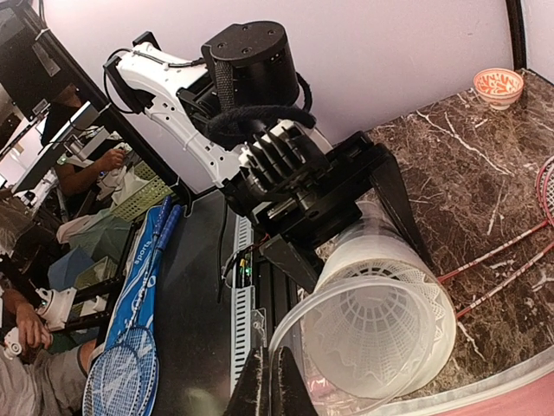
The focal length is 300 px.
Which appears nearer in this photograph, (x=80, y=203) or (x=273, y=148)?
(x=273, y=148)

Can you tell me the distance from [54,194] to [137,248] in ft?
10.316

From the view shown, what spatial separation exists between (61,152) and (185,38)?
0.526 metres

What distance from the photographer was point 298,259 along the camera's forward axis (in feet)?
0.627

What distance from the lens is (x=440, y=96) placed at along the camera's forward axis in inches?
25.20

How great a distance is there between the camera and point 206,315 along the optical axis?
0.539m

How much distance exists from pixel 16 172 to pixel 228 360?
3920mm

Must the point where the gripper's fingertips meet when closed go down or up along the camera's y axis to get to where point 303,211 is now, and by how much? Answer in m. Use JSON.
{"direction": "up", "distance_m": 0.050}

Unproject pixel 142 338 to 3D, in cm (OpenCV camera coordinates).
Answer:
(-26.7, 27.3, 54.8)

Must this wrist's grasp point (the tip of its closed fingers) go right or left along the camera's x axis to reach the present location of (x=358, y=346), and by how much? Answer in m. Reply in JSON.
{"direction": "right", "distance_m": 0.041}

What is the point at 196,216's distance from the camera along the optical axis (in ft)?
2.553

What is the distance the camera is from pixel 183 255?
69.7 centimetres

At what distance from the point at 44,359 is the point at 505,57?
1.676 meters

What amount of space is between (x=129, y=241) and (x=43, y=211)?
261.2 centimetres

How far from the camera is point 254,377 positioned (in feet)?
0.240

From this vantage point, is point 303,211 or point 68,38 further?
point 68,38

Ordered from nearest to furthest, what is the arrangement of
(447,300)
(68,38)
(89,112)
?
(447,300) → (68,38) → (89,112)

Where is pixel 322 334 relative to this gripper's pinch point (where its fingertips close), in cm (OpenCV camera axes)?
(2.3, 0.3, 2.6)

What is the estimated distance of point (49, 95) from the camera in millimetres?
639

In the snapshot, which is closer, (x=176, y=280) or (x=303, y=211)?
(x=303, y=211)

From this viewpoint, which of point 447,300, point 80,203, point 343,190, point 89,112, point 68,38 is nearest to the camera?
point 447,300

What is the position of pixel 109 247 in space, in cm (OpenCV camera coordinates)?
(-126.3, 30.6, 211.2)

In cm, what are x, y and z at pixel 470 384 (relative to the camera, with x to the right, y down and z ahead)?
(24.3, 21.2, 25.8)

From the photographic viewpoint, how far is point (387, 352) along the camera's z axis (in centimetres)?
11.6

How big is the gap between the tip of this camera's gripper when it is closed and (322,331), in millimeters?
35

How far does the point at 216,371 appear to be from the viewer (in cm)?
44.6

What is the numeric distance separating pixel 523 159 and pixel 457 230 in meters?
0.201
